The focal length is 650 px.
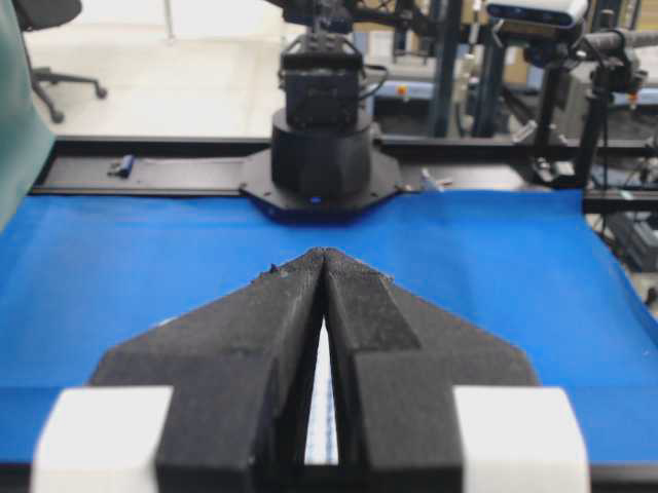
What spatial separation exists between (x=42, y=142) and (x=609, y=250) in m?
0.647

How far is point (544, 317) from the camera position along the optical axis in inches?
4.31

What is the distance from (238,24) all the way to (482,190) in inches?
140.75

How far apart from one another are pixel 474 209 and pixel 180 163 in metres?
0.409

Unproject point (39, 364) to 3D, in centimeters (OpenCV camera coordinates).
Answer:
(-3.9, 1.7, 9.2)

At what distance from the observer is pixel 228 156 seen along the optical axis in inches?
36.82

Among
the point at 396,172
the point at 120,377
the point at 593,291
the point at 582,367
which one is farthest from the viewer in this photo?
the point at 396,172

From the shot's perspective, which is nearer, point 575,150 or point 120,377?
point 120,377

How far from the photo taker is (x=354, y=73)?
735 mm

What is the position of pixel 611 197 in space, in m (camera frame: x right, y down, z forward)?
(0.368, -0.056, 0.816)

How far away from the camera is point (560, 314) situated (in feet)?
0.361

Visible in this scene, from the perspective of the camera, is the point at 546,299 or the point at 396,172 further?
the point at 396,172

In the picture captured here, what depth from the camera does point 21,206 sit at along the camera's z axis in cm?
80.9

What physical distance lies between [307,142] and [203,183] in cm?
18.3

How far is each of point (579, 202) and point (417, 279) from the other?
0.269 m

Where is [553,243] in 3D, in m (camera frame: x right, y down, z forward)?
(0.267, 0.002, 0.739)

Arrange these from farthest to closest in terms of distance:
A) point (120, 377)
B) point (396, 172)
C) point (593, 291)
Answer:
1. point (396, 172)
2. point (593, 291)
3. point (120, 377)

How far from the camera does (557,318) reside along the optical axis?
0.108m

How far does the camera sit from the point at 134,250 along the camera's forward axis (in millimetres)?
724

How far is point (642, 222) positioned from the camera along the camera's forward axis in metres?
0.811

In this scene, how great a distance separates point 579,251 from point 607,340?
0.674 metres

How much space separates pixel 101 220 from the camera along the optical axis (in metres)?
0.782

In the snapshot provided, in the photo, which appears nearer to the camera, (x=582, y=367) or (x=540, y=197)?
(x=582, y=367)
